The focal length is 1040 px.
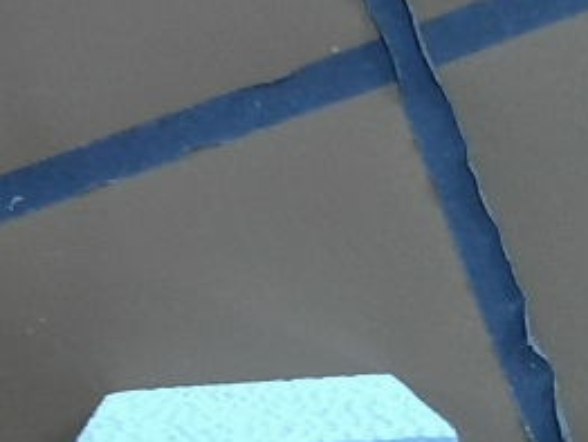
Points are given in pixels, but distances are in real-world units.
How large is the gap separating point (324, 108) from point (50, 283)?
0.068 meters

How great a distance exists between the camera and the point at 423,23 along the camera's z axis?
0.720ft

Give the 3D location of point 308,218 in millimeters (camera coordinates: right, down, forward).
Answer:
(3, -1, 218)

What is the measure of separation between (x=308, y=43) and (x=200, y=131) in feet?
0.095

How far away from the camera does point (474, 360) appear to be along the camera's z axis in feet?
0.725

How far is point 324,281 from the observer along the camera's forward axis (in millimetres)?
219

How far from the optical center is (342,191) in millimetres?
219

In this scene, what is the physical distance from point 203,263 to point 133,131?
0.031m

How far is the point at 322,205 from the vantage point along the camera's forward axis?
21.8 cm

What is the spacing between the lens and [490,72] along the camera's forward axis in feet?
0.724

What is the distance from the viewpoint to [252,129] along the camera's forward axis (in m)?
0.217

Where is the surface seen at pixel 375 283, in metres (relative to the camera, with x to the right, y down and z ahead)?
(0.017, 0.013, 0.219)

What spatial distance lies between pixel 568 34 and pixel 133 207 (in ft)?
0.317

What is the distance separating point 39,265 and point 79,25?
0.168ft

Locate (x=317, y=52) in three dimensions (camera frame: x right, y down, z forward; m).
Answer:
(0.005, -0.035, 0.218)

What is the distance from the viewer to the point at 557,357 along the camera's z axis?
0.730 feet

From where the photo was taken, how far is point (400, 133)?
21.9 centimetres
